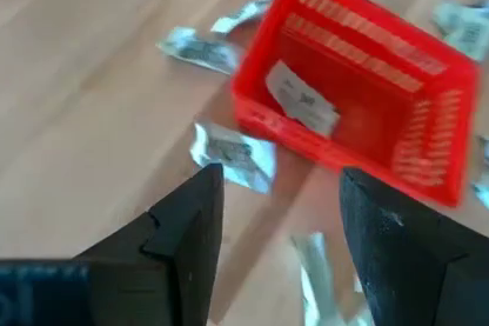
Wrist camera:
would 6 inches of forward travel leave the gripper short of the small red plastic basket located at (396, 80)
Yes.
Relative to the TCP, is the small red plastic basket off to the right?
Yes.
